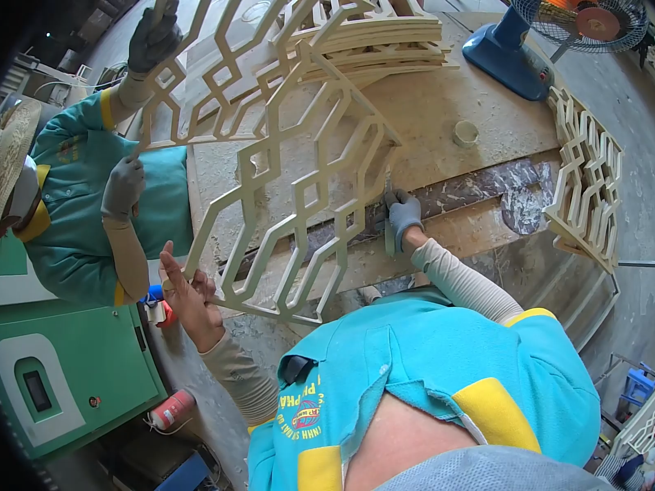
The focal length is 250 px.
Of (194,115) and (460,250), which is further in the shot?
(460,250)

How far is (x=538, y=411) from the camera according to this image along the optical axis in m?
0.117

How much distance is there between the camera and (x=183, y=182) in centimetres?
64.0

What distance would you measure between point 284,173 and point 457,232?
42.5cm

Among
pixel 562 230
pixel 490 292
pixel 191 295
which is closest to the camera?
pixel 191 295

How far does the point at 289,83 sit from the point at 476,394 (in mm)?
433

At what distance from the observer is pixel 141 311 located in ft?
4.998

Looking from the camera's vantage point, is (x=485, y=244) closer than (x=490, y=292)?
No

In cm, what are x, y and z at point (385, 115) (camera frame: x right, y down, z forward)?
(13.1, -31.2, 53.1)

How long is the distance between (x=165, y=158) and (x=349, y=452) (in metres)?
0.776

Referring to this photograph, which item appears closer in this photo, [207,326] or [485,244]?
[207,326]

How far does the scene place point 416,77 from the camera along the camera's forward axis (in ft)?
1.677

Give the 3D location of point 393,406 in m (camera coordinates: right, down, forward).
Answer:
(0.054, 0.141, 0.181)

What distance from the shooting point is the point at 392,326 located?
271 millimetres

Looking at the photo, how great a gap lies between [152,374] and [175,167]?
1.649 metres

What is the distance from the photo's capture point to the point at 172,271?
0.285 meters

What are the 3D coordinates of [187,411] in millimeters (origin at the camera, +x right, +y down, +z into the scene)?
(-1157, 1299, 1455)

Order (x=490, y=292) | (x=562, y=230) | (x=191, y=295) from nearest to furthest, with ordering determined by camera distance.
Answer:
(x=191, y=295), (x=490, y=292), (x=562, y=230)

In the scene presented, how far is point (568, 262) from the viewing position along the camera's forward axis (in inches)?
40.49

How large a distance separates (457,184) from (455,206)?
0.058 metres

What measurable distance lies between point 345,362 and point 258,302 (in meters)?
0.388

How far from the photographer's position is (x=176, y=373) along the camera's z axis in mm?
1626

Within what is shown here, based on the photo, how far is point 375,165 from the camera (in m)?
0.543
